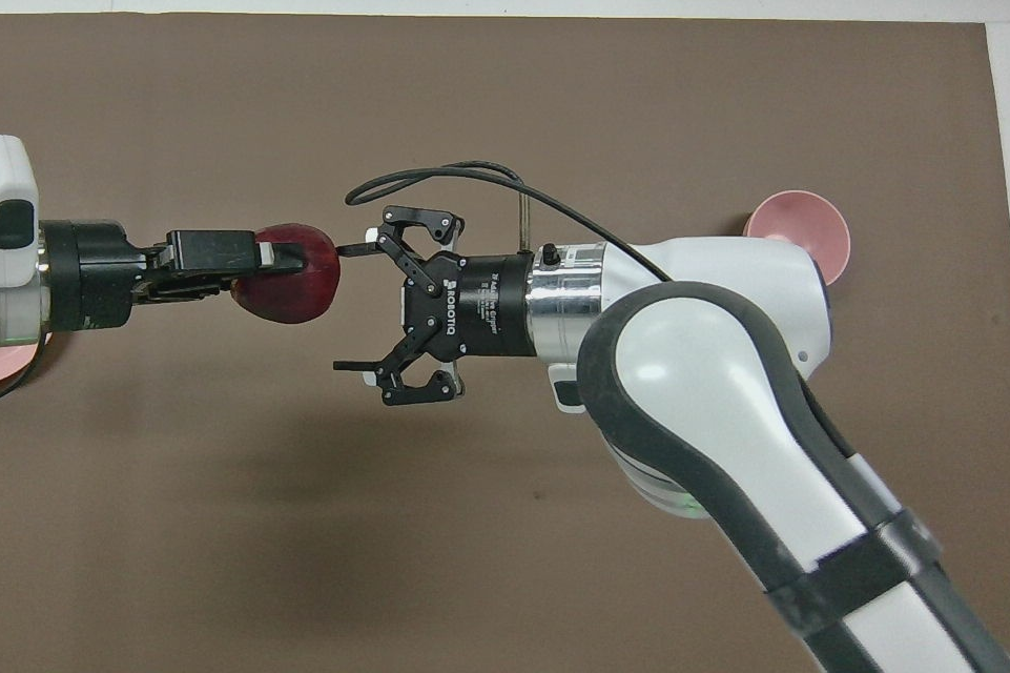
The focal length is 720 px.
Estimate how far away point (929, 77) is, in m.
0.93
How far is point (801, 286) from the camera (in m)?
0.43
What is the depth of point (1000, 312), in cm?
88.9
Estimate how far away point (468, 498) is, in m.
0.85
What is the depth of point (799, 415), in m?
0.33
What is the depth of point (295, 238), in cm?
55.4
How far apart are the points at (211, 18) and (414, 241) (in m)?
0.39
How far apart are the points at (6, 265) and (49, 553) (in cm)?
53.3
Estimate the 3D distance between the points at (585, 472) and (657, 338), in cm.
54.6
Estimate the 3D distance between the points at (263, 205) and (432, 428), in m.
0.34
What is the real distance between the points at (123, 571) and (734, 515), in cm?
72.8
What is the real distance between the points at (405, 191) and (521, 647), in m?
0.55
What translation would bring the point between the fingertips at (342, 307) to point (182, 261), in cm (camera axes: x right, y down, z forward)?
-9.0, -3.2, -12.8
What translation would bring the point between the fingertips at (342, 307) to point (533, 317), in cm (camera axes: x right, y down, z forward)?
14.2, 0.5, -9.2
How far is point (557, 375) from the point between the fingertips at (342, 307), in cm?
18.4
